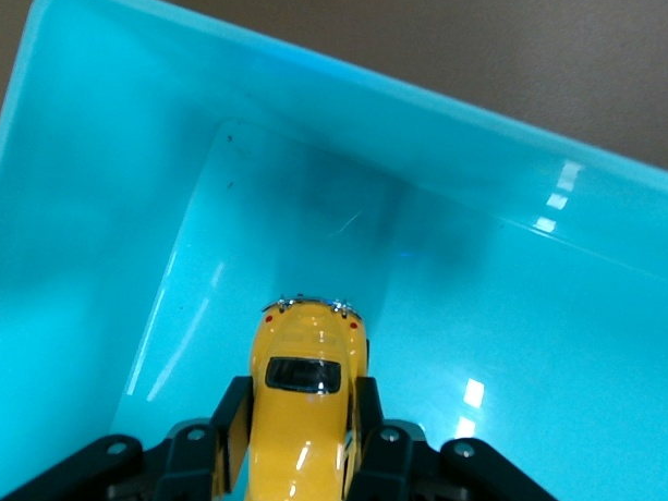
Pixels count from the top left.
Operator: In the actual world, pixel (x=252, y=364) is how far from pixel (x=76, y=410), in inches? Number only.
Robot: 4.2
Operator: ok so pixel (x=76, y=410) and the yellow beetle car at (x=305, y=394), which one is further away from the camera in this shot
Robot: pixel (x=76, y=410)
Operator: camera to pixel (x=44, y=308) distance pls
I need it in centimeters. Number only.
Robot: 15.5
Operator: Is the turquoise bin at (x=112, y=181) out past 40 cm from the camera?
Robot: No
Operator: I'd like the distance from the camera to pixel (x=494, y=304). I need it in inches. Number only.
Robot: 7.7
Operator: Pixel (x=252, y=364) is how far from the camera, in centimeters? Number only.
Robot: 15.5
